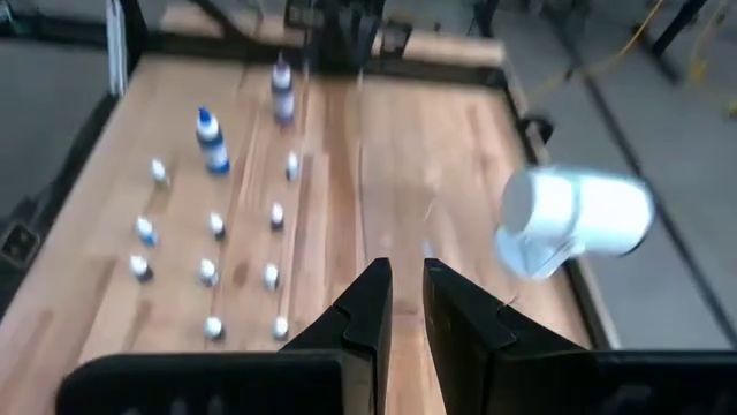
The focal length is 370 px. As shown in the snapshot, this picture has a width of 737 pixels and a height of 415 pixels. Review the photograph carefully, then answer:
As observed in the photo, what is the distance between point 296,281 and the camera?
1.630 feet

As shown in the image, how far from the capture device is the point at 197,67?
722mm

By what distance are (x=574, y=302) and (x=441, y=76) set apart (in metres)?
0.53

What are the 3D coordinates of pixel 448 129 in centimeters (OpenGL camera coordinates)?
(14.2, 15.2, -71.6)

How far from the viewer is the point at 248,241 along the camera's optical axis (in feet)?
1.70

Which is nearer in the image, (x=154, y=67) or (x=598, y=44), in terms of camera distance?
(x=154, y=67)

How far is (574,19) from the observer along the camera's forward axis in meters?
3.03

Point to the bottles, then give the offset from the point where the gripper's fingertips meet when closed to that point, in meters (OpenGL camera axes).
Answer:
[210, 138], offset (-0.238, 0.115, -0.406)

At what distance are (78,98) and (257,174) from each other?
36.3 cm

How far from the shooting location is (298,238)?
53.4 cm

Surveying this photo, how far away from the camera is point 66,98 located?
636mm

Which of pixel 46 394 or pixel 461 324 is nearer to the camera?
pixel 461 324

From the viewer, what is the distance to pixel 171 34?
74.7 centimetres

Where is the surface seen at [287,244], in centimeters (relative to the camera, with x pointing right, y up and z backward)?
(-12.2, -5.0, -52.5)

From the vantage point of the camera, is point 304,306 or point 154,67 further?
point 154,67

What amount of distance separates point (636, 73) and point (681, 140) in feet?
2.21

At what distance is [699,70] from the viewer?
2858mm

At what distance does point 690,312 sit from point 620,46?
2203mm
